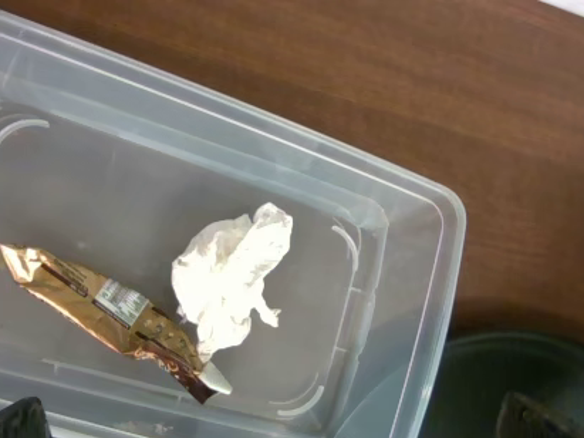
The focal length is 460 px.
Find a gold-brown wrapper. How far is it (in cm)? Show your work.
Position in the image: (100, 305)
Edge pixels: (11, 245), (201, 372)
Apparent span = √((201 − 11)² + (372 − 245)²) = 229 px
Physical span ≈ 14.1 cm
Distance from the camera = focal length × physical span / apparent span = 460 × 14.1 / 229 = 28.3 cm
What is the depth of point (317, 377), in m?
0.35
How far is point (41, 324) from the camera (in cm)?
31.0
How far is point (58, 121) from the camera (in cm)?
32.4
